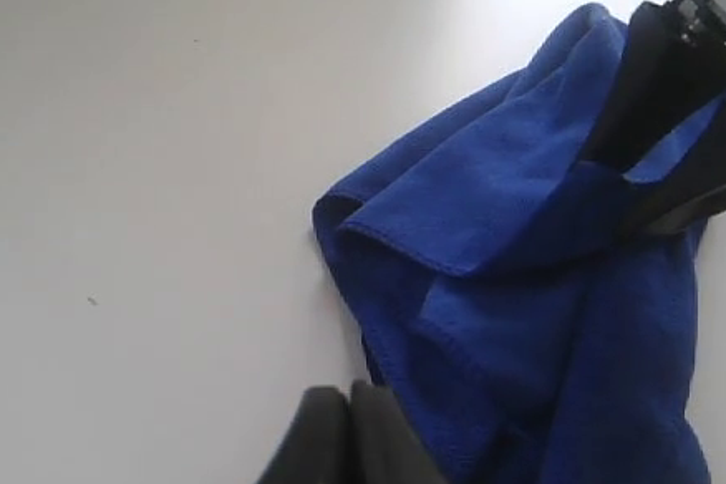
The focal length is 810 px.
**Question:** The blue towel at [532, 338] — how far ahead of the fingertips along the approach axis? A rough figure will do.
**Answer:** Something like 18 cm.

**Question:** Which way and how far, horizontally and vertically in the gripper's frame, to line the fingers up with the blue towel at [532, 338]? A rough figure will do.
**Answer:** Go 7 cm right and 8 cm down.

